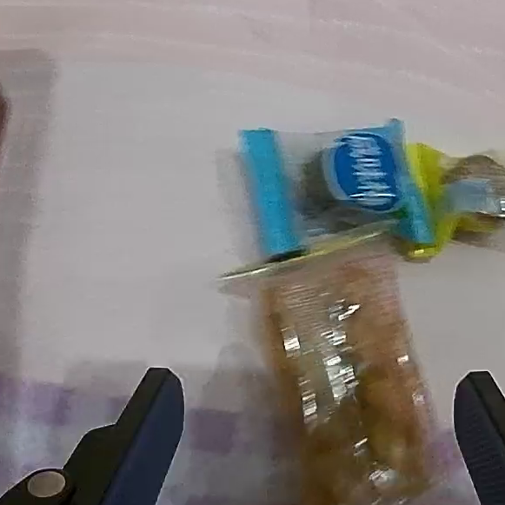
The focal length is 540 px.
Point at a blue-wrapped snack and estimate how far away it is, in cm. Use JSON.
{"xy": [315, 185], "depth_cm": 15.8}
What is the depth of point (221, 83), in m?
0.184
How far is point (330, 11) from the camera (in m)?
0.201
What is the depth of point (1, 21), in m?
0.182
